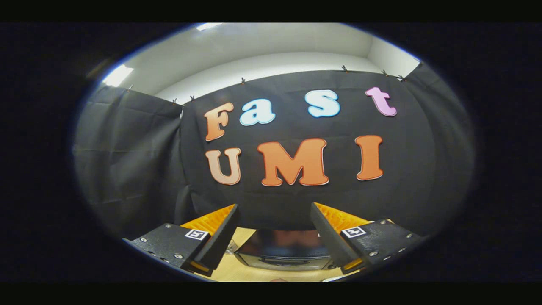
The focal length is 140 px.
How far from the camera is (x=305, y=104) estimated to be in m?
0.790

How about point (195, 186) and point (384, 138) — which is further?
point (195, 186)

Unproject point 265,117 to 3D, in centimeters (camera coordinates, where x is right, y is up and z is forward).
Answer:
(-5.9, 29.4, 85.2)

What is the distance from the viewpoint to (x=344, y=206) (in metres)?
0.702

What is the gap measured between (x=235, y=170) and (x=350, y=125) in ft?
2.627

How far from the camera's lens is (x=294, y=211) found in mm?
787

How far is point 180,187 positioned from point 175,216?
31.3 centimetres

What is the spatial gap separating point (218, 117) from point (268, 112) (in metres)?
0.410

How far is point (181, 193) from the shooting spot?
3.217 ft

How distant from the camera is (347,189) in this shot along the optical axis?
705 millimetres

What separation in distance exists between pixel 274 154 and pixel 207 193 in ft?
2.195

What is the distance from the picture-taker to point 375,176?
0.662m

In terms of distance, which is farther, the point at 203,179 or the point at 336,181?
the point at 203,179

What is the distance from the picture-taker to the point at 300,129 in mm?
791

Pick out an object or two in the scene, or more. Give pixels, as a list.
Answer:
- light wooden table (230, 270)
- toaster oven (282, 254)

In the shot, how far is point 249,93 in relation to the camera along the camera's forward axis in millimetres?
902

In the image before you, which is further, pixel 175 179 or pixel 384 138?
pixel 175 179

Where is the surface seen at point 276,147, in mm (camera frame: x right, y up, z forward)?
(11, 72, 823)
